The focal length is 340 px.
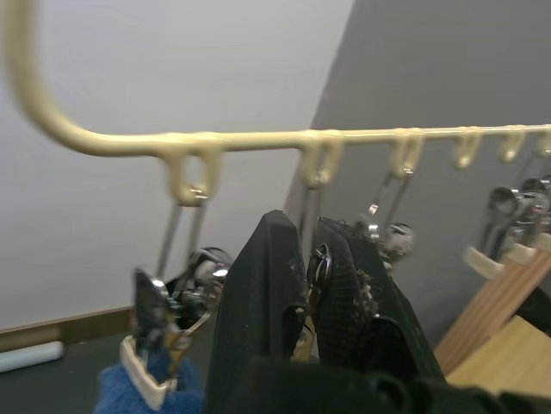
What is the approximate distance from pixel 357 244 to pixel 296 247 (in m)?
0.015

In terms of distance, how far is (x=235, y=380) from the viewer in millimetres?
61

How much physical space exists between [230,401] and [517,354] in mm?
433

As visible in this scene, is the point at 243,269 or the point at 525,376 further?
the point at 525,376

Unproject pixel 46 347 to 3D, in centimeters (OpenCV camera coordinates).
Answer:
(-55.5, 34.0, 81.3)

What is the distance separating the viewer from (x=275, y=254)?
2.89 inches

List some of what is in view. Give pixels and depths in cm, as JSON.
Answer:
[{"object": "metal clip", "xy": [320, 258], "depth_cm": 8.7}]

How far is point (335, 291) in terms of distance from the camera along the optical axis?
76 mm

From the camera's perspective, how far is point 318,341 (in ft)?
0.255

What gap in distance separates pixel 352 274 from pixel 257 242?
0.023 meters

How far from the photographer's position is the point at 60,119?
0.085 meters

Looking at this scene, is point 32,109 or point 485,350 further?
point 485,350

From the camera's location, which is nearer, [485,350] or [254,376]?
[254,376]

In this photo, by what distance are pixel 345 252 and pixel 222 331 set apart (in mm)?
32

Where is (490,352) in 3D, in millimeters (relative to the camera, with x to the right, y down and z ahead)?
(236, 159, 365)

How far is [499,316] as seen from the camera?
44.6cm

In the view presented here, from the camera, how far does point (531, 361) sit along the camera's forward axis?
356 mm

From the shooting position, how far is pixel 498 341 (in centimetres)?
37.9
